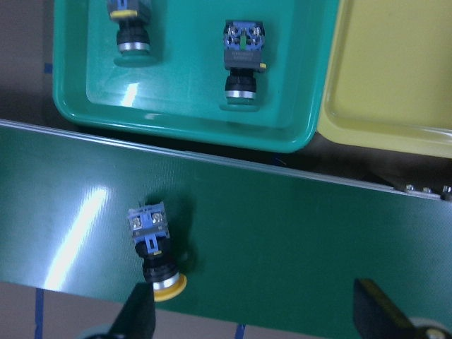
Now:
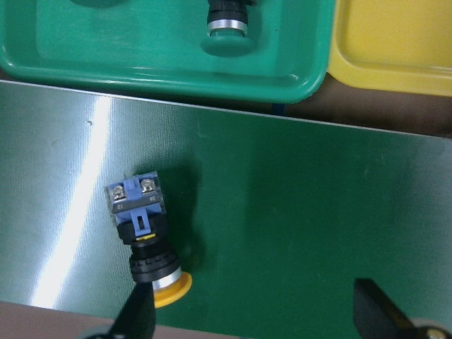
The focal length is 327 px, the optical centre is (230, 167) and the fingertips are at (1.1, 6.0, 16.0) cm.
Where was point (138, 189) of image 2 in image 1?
[150, 221]
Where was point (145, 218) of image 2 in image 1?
[154, 241]
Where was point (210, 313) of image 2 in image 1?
[200, 302]
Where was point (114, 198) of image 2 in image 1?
[133, 226]
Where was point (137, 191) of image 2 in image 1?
[149, 222]
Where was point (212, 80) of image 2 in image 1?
[224, 131]
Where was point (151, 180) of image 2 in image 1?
[159, 213]
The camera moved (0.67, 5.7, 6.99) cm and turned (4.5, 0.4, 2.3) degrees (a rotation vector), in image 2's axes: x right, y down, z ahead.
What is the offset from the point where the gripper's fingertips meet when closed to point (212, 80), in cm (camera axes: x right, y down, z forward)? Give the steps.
Same point in image 1: (224, 131)
Lens distortion: small
With the camera's turn undone = (224, 131) rotated by (-4.5, -0.4, -2.3) degrees = (221, 157)
Parallax in y = 157 - 80 = 77 px
Pixels from centre = 157 - 167 = -10 px
Depth = (focal length × move down - pixels from centre × move ahead) / parallax = (327 × 5.7 - (-10) × 6.99) / 77 = (1863.9 - (-69.9)) / 77 = 1933.8 / 77 = 25.1 cm
Right of the camera = (x - centre x) × depth / focal length = (212 - 230) × 25.1 / 327 = -1.4 cm
Down from the camera = (y - centre y) × depth / focal length = (80 - 167) × 25.1 / 327 = -6.7 cm
Offset = (right, down, depth) - fingertips = (-1.4, -6.7, 25.1) - (1.1, 6.0, 16.0) = (-2.5, -12.7, 9.1) cm
Would the fingertips close on that exact spot? no
